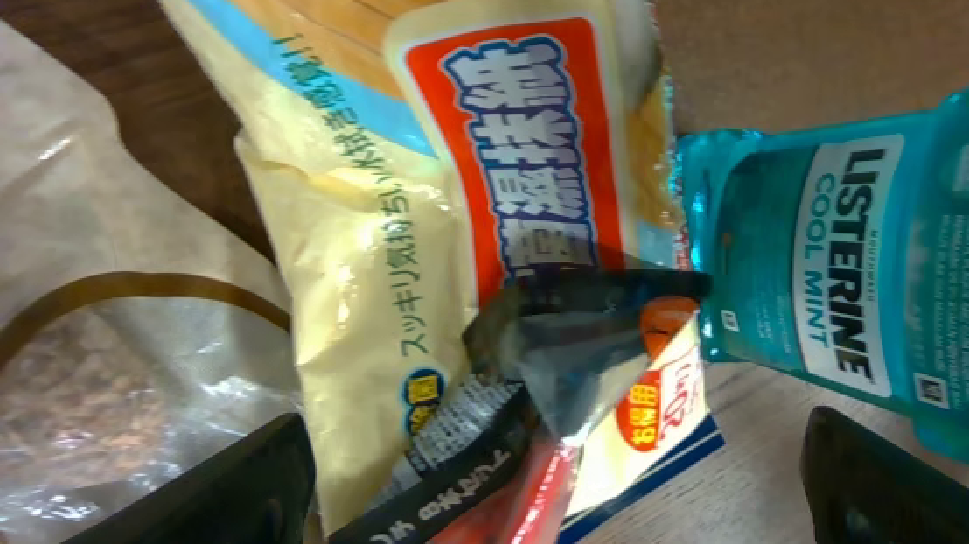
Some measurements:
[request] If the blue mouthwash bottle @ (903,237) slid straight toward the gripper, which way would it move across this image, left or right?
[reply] Left.
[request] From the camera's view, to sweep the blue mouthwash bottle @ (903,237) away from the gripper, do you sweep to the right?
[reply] Yes.
